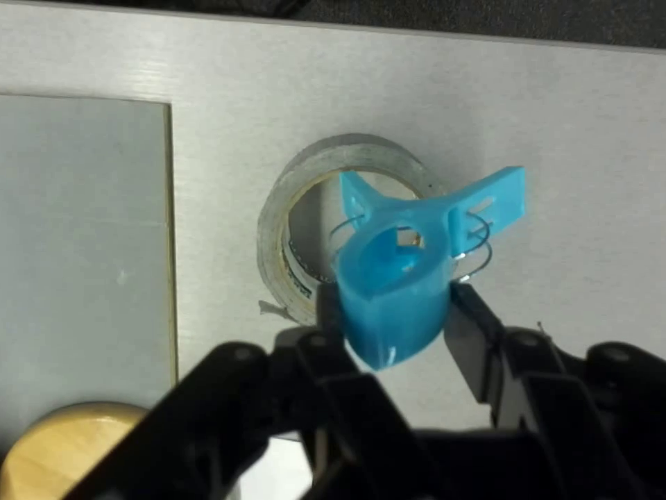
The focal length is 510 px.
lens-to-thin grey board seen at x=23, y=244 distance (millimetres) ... 294
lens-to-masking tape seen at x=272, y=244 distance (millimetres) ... 251
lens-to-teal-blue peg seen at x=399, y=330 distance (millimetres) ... 146
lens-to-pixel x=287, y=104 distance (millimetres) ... 273
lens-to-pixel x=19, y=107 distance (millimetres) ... 269
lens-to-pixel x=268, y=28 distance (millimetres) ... 260
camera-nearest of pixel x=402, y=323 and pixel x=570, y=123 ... pixel x=402, y=323
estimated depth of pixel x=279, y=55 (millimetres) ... 265
